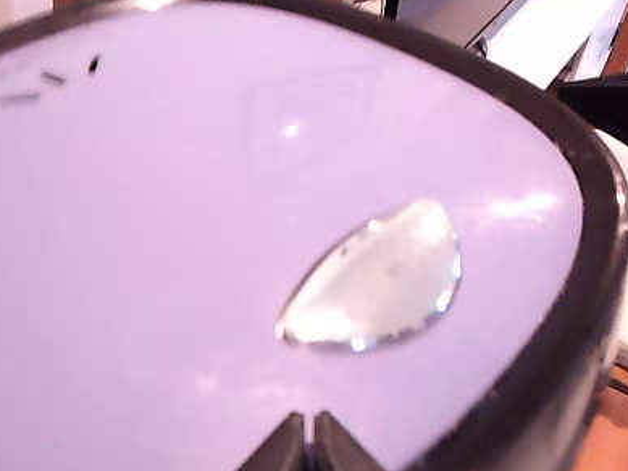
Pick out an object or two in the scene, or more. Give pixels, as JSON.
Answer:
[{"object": "silvery oval plate", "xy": [373, 276]}]

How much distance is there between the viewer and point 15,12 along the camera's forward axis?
0.871 metres

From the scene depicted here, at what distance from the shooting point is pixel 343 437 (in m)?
0.117

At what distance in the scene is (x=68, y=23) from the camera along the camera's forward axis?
0.890 feet

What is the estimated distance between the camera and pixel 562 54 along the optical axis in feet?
4.851

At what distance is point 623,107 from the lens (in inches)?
13.89
